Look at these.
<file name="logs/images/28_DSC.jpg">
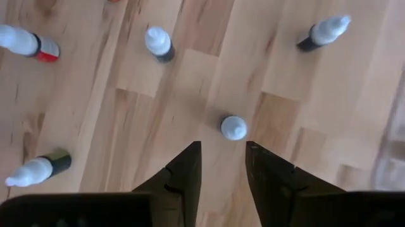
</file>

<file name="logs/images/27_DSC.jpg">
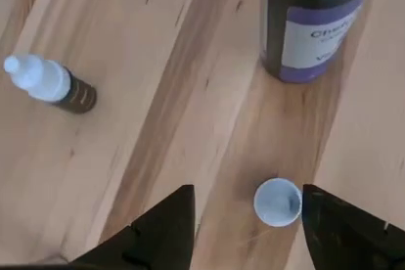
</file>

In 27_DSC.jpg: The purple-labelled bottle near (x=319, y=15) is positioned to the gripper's right.
